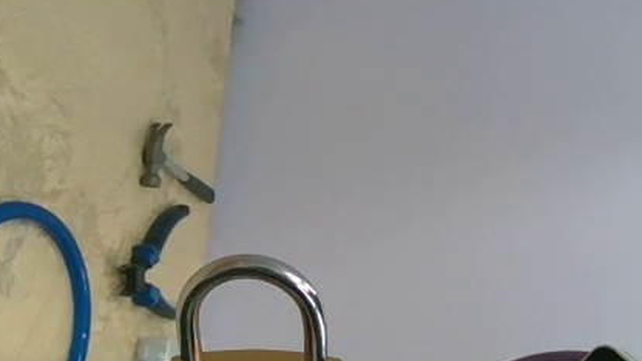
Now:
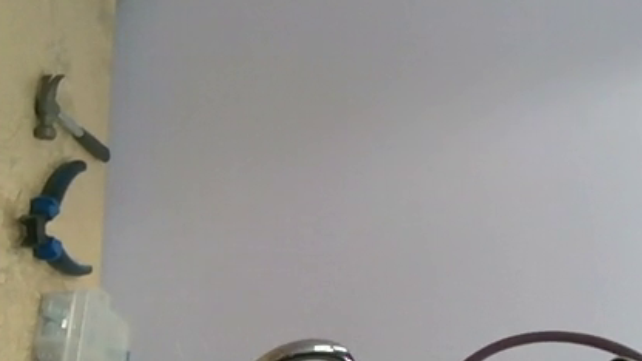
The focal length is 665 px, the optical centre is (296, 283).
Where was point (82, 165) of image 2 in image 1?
[185, 210]
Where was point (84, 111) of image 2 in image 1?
[191, 155]
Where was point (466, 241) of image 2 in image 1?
[581, 302]
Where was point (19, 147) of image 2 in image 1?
[124, 196]
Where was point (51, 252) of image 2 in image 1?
[149, 299]
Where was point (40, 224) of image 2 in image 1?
[140, 272]
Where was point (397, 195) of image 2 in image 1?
[507, 248]
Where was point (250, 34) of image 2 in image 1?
[362, 75]
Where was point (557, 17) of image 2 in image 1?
out of view
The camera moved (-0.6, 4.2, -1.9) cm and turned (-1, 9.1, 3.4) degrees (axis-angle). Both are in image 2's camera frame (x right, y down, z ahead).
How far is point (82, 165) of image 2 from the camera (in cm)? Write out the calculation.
Same point in image 1: (185, 210)
Lens distortion: small
With the camera's turn undone = (185, 210) rotated by (1, -9.1, -3.4) degrees = (67, 205)
Shift in y = 205 - 165 = 40 px
Pixels from centre = 205 - 283 = -78 px
Depth = (focal length * move down - pixels from centre * move ahead) / shift = (665 * 4.2 - (-78) * (-1.9)) / 40 = (2793 - 148.2) / 40 = 2644.8 / 40 = 66.1 cm
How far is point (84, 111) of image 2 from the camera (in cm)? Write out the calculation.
Same point in image 1: (191, 155)
Lens distortion: small
With the camera's turn undone = (191, 155) rotated by (1, -9.1, -3.4) degrees = (70, 147)
Shift in y = 147 - 111 = 36 px
Pixels from centre = 147 - 283 = -136 px
Depth = (focal length * move down - pixels from centre * move ahead) / shift = (665 * 4.2 - (-136) * (-1.9)) / 36 = (2793 - 258.4) / 36 = 2534.6 / 36 = 70.4 cm
